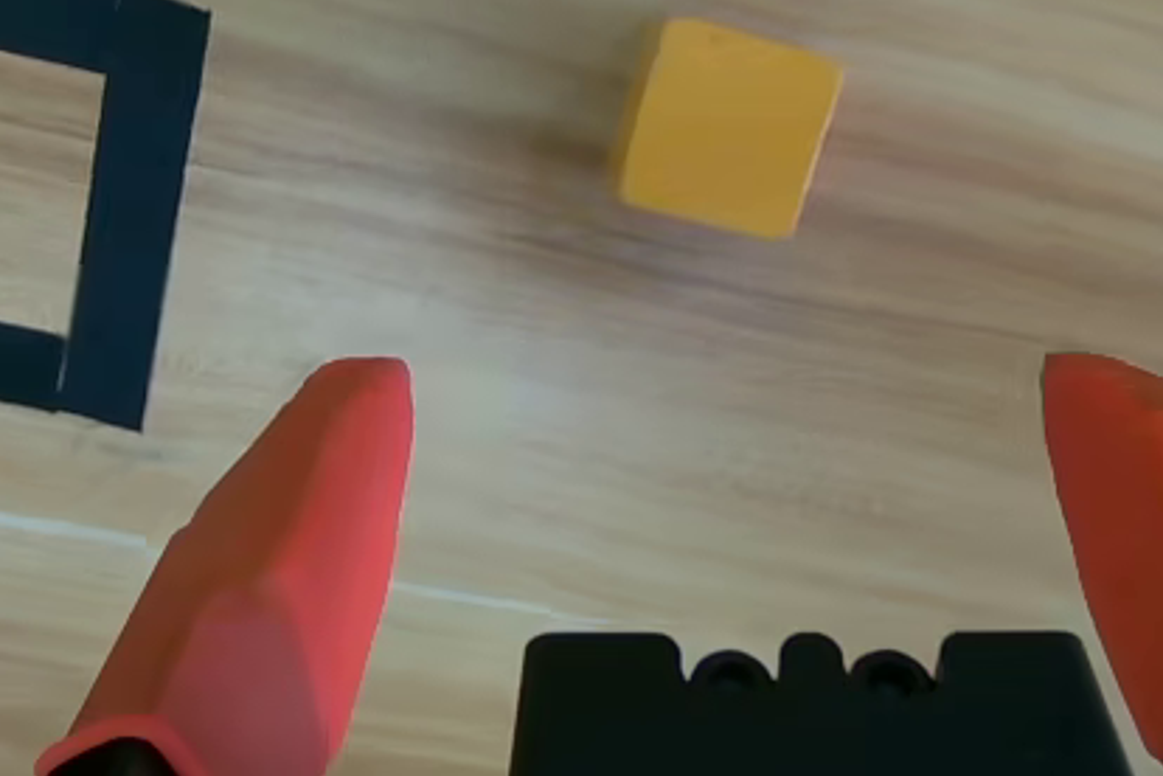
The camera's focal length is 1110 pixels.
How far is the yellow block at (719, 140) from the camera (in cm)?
22.3
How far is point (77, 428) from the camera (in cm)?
26.4
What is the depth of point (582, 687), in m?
0.08
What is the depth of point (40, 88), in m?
0.24
